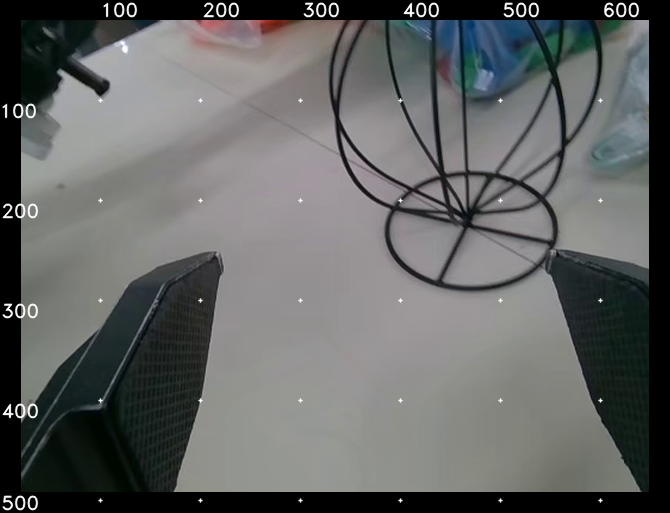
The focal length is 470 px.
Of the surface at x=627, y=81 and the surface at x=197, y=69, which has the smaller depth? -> The surface at x=627, y=81
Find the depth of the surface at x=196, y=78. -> 63.8 cm
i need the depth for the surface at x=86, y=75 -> 36.0 cm
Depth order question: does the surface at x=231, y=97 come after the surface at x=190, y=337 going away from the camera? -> Yes
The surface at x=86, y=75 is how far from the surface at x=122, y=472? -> 38.6 cm
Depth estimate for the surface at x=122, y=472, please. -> 6.1 cm
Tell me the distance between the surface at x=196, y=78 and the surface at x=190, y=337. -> 63.9 cm
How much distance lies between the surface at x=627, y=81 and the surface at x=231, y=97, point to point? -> 42.3 cm
